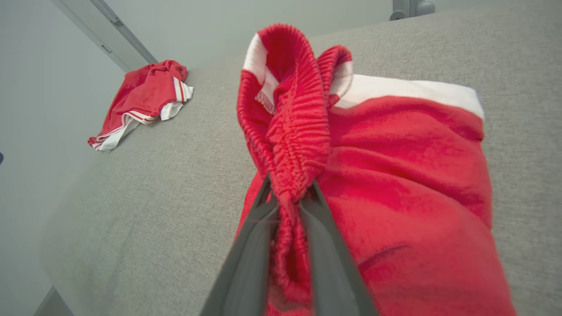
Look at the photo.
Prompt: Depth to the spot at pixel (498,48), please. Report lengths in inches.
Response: 7.1 inches.

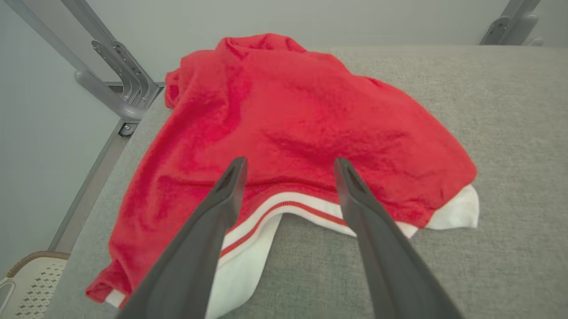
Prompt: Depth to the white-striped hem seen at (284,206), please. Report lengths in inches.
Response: 5.0 inches.

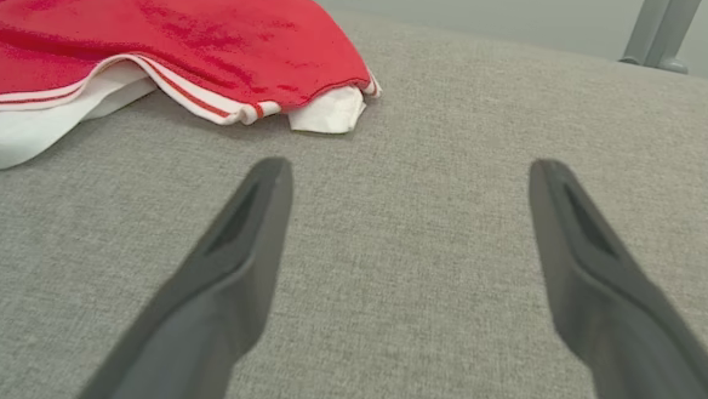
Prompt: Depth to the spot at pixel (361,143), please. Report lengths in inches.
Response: 11.1 inches.

